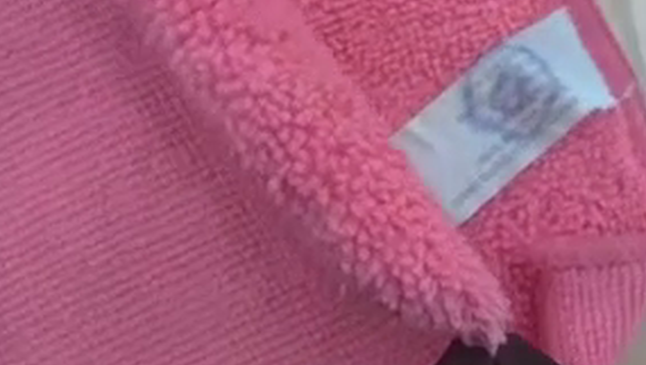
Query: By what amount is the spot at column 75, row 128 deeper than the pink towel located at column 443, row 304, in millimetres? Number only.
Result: 24
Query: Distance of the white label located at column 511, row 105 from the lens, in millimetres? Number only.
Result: 127
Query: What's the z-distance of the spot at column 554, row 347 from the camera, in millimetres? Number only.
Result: 119
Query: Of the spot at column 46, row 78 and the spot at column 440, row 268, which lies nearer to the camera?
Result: spot at column 440, row 268
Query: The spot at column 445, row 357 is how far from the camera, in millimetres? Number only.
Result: 93
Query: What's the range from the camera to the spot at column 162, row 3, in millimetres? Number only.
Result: 124
